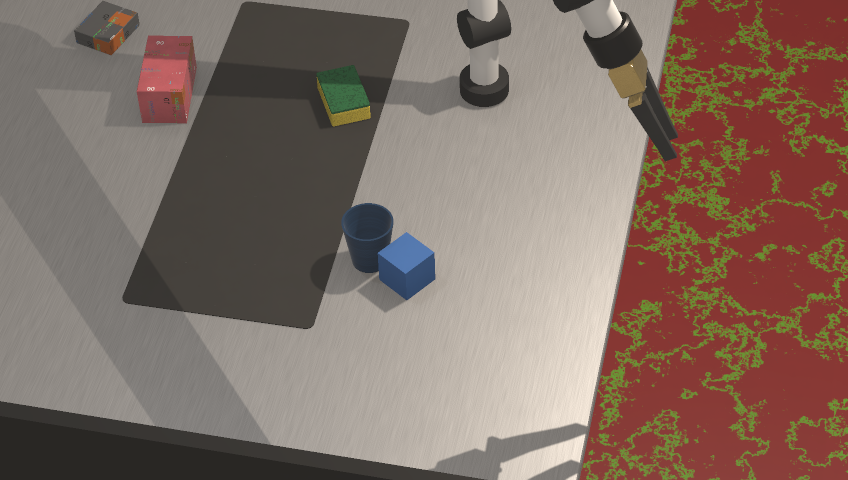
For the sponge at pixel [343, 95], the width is 7 centimeters.
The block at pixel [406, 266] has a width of 8 centimeters.
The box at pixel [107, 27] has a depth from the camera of 328 centimeters.
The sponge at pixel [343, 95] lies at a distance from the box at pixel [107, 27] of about 43 centimeters.
